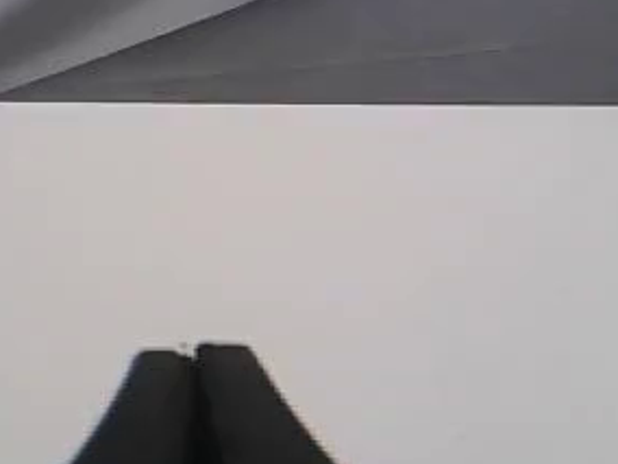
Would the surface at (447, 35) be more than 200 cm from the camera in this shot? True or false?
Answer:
false
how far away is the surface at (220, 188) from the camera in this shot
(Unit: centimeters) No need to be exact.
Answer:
Approximately 59 cm.
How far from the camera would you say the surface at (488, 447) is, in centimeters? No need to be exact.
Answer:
Depth: 41 cm.
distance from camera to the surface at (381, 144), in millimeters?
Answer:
Its depth is about 637 mm.
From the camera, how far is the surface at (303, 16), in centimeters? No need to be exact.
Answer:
It's about 117 cm away.
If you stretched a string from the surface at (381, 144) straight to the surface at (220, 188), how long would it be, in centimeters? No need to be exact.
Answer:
Estimated: 11 cm.
